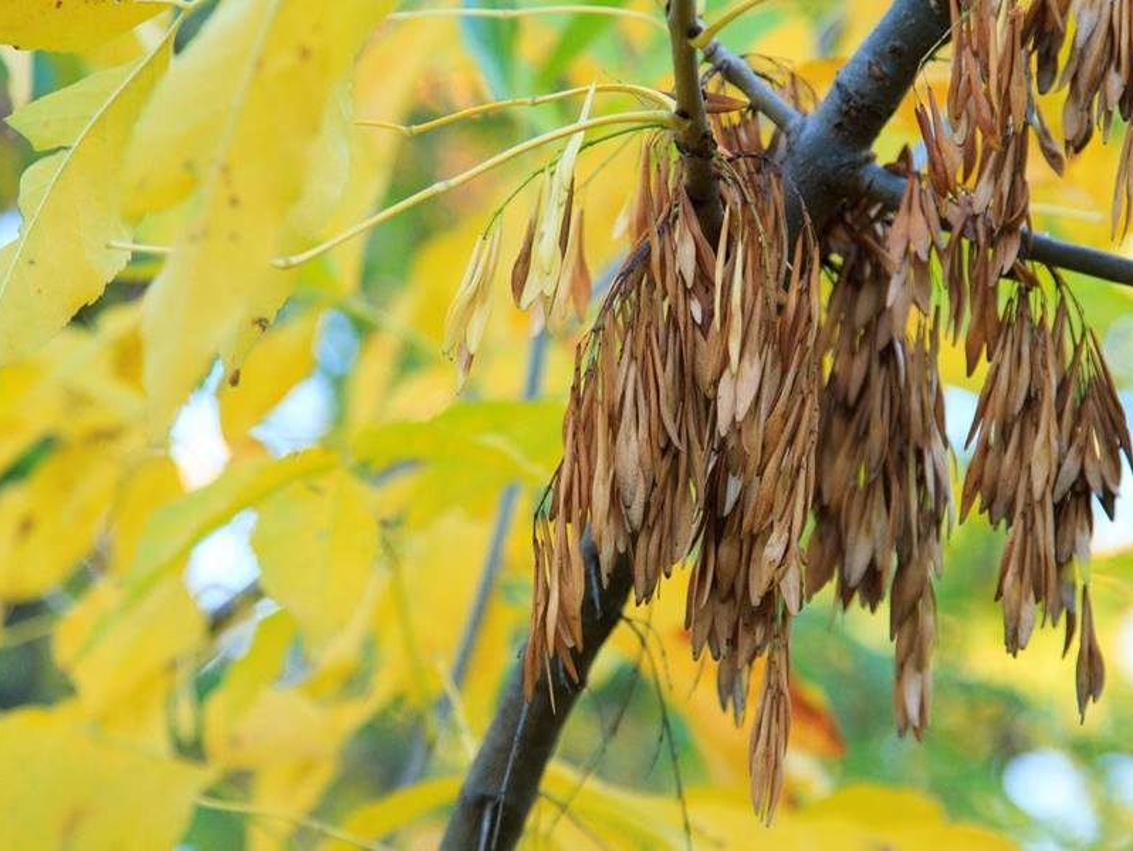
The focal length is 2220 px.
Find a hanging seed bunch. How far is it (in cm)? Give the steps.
Pixel: (694, 435)
Opposite edges: (717, 117), (757, 804)
Apparent span = sqrt((757 - 717)^2 + (804 - 117)^2) = 688 px
Actual span ≈ 15.9 cm
Depth = focal length * actual span / apparent span = 2220 * 15.9 / 688 = 51.3 cm
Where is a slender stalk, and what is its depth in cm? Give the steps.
Pixel: (470, 175)
Opposite edges: (271, 263), (666, 112)
Apparent span = sqrt((666 - 271)^2 + (263 - 112)^2) = 423 px
Actual span ≈ 9.9 cm
Depth = focal length * actual span / apparent span = 2220 * 9.9 / 423 = 52.0 cm
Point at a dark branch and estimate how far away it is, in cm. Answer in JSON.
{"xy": [1096, 259], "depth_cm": 54.5}
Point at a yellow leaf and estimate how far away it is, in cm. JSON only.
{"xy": [56, 225], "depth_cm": 53.3}
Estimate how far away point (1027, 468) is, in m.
0.535
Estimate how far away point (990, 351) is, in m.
0.543
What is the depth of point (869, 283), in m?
0.561
